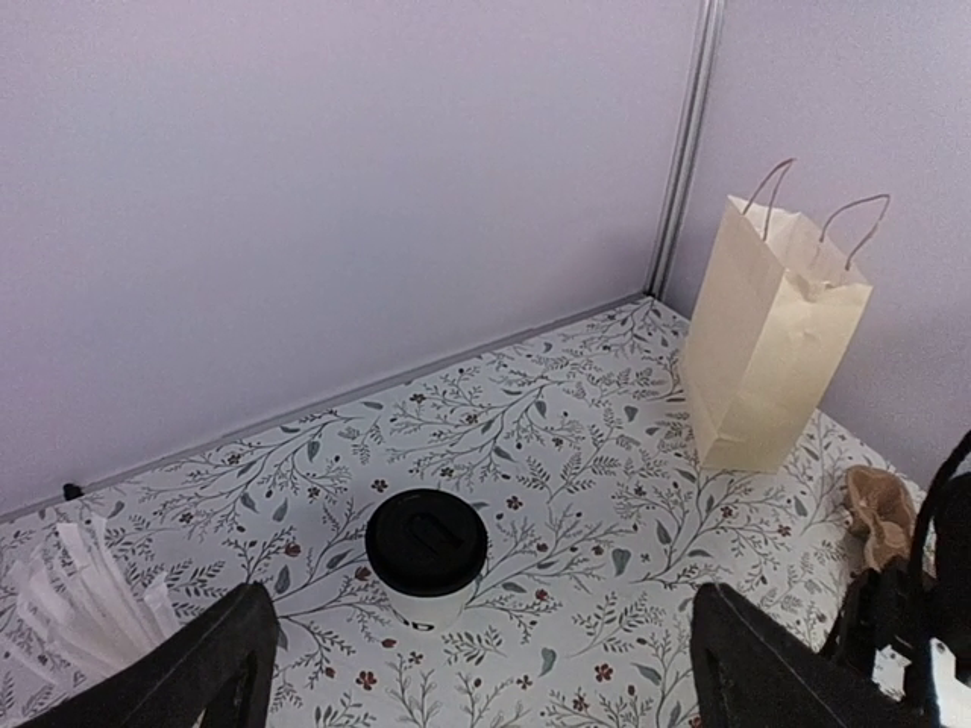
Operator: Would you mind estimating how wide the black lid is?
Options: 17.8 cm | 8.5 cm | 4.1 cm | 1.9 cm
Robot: 8.5 cm
